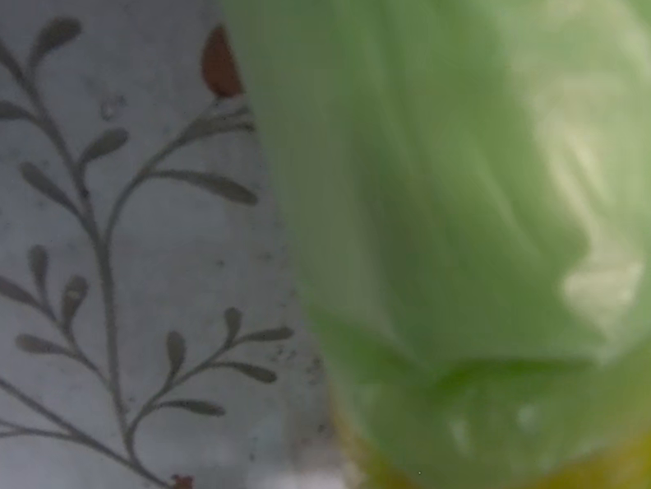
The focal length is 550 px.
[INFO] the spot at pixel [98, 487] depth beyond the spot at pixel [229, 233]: 21 mm
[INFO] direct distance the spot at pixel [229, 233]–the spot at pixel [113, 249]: 17 mm
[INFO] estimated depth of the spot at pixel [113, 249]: 93 mm
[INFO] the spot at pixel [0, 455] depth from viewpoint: 110 mm
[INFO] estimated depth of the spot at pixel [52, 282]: 96 mm
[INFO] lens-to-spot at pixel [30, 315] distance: 99 mm
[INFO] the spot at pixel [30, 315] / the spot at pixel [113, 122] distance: 33 mm
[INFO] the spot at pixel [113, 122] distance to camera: 86 mm
